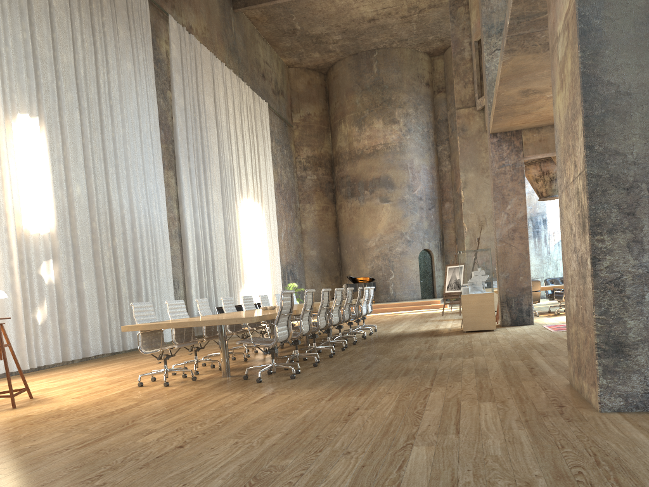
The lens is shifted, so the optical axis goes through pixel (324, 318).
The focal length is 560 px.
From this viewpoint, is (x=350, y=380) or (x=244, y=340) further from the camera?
(x=244, y=340)

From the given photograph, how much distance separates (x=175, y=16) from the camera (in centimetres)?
1550

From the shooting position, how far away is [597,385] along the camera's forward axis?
148 inches

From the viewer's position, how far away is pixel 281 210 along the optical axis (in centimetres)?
2348

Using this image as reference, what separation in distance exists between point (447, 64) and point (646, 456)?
26.0m

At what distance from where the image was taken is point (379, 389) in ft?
17.4

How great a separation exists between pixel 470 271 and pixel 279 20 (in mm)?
33439

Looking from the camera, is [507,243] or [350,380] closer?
[350,380]

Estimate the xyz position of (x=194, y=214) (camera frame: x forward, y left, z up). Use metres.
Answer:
(15.52, 3.63, 2.92)

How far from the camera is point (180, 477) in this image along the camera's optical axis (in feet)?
10.1

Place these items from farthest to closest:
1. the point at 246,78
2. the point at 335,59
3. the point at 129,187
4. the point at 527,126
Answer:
the point at 335,59 → the point at 246,78 → the point at 129,187 → the point at 527,126

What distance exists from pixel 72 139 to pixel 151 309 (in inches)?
222

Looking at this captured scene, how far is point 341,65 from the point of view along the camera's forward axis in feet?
83.7

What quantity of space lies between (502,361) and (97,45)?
418 inches

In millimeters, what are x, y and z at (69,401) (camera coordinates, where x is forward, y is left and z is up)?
(6036, 2764, -897)

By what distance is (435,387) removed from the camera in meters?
5.18

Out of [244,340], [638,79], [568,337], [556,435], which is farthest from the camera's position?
[244,340]

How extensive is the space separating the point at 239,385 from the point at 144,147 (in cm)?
918

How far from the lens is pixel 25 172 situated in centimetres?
958

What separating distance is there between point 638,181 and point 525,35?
13.1 feet

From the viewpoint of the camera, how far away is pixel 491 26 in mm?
10944

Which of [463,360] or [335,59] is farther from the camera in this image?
[335,59]

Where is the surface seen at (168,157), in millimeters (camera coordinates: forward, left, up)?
(14648, 4092, 4239)
